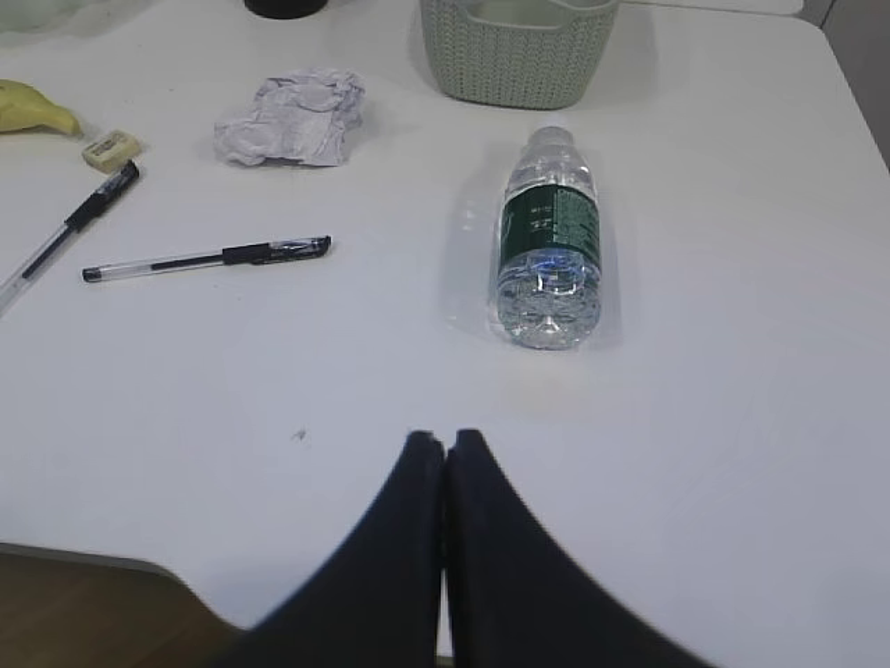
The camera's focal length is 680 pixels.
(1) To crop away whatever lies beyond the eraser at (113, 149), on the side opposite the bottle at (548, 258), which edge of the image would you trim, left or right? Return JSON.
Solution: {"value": "left"}
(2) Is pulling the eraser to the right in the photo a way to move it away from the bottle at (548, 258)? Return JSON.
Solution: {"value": "no"}
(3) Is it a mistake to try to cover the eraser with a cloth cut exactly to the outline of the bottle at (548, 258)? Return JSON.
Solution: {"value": "no"}
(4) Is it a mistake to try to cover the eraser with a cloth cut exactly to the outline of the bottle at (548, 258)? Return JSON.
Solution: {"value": "no"}
